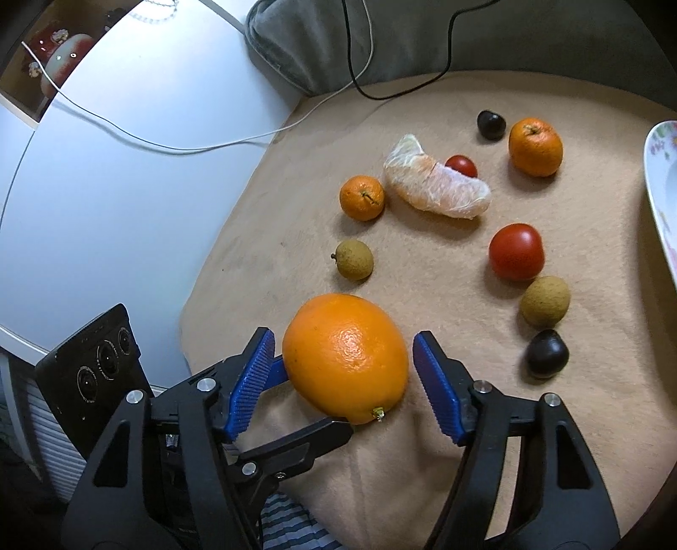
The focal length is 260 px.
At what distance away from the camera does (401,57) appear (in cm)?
24.0

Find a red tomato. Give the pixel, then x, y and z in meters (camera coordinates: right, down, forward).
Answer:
(516, 251), at (0.088, -0.008, 0.110)

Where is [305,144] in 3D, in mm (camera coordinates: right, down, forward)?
(-48, -170, 330)

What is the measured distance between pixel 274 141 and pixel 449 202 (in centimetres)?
35.0

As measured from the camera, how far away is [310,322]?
0.12 m

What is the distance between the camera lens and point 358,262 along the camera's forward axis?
0.18 meters

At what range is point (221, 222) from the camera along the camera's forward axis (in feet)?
1.26

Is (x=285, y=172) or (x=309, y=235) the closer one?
(x=309, y=235)

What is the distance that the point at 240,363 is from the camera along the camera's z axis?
0.09 m

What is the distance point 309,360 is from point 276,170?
30.3cm

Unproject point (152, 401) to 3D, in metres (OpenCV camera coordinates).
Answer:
(-0.064, 0.045, 0.062)

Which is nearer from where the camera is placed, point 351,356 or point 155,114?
point 351,356

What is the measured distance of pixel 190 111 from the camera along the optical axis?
289mm

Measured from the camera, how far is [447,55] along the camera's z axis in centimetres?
20.3

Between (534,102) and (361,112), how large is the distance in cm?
20.7

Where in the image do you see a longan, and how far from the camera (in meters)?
(544, 306), 0.095 meters

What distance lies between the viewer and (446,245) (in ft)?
0.53

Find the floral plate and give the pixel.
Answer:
(660,169)

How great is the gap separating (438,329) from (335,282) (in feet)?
0.29

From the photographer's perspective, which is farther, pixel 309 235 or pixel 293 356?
pixel 309 235
